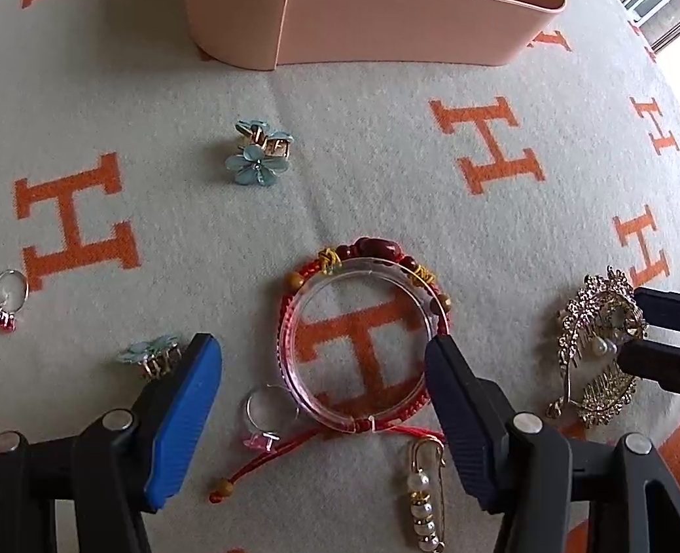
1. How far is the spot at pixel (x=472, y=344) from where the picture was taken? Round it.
Roughly 14 centimetres from the viewpoint.
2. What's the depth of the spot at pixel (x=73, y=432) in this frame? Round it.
11 centimetres from the camera.
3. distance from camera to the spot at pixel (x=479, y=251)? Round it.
15 centimetres.
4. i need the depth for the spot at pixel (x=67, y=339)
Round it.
About 11 centimetres.
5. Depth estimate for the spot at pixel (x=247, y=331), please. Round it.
13 centimetres.
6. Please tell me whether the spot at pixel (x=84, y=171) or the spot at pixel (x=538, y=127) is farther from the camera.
The farther one is the spot at pixel (x=538, y=127).
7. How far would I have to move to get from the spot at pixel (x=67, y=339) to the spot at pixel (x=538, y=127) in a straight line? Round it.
The distance is about 22 centimetres.
